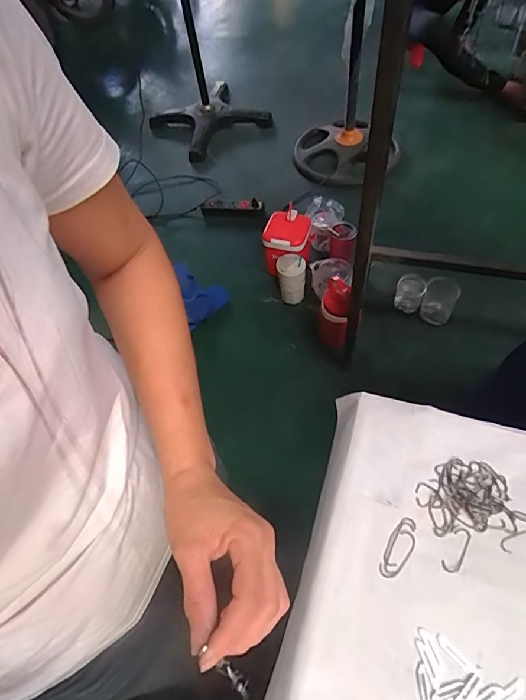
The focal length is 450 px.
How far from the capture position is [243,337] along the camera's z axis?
1.556 meters

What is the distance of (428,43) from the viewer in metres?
2.250

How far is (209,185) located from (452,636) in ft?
6.581

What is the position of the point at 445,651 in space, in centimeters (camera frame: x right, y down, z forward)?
(15.3, 25.2, 37.2)

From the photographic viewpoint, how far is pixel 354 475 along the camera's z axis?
46.1 centimetres

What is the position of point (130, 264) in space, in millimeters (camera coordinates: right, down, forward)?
(-110, -71, 370)

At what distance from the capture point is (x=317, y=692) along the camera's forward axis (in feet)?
1.199

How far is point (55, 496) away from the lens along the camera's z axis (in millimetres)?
295

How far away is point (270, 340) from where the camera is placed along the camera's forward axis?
1.525 metres

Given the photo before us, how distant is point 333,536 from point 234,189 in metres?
1.873

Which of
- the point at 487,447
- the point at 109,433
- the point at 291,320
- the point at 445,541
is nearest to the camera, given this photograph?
the point at 109,433

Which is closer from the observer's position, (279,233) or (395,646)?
(395,646)

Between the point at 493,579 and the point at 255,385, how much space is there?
3.420ft

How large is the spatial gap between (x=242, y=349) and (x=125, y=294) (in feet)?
3.785

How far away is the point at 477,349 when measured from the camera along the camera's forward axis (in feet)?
4.642

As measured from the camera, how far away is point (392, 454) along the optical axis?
1.533ft

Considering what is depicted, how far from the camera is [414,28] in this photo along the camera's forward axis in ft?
6.116

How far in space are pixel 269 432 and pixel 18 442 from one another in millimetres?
1097

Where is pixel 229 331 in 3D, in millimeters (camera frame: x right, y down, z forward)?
(-118, -64, 1570)

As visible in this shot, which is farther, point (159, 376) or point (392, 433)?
point (392, 433)

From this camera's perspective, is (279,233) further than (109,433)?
Yes

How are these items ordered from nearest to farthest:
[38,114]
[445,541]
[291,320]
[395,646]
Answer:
[38,114]
[395,646]
[445,541]
[291,320]

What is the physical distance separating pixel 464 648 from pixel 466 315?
4.224 ft
